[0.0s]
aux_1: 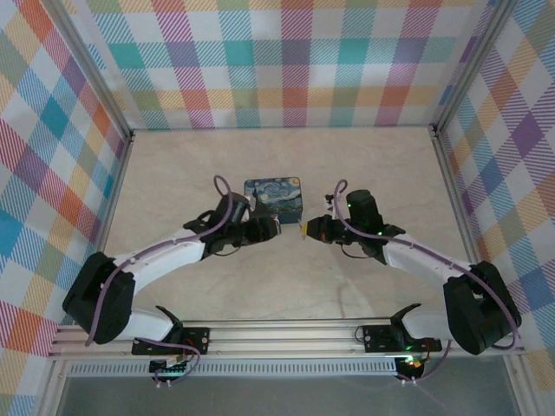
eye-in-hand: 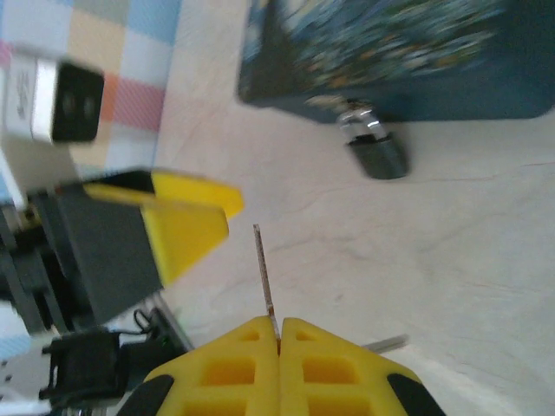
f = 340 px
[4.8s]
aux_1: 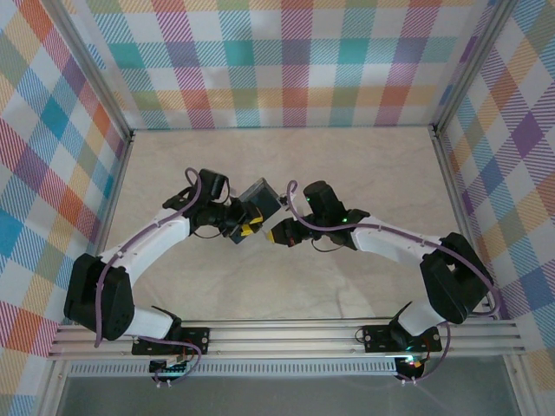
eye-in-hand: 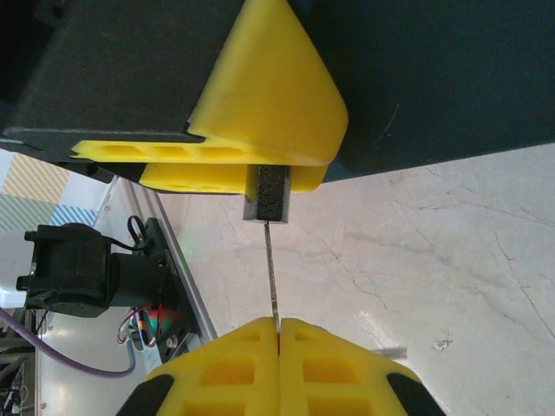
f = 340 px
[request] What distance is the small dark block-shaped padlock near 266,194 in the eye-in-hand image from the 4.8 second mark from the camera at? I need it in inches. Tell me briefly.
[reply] Looks like 3.6 inches.
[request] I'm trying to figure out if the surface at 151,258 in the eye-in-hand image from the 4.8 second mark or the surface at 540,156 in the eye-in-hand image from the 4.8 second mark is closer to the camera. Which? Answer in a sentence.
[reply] Pretty sure it's the surface at 540,156 in the eye-in-hand image from the 4.8 second mark.
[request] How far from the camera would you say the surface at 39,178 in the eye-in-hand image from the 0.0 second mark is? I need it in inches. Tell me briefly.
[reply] The depth is 6.8 inches.
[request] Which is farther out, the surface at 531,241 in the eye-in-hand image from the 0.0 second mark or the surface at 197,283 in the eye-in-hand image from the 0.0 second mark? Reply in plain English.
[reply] The surface at 197,283 in the eye-in-hand image from the 0.0 second mark.
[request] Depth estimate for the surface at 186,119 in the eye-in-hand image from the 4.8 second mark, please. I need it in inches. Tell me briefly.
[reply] It's about 2.5 inches away.
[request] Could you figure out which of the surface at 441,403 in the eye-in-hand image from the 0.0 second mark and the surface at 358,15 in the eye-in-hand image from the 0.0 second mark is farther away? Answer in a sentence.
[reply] The more distant is the surface at 441,403 in the eye-in-hand image from the 0.0 second mark.
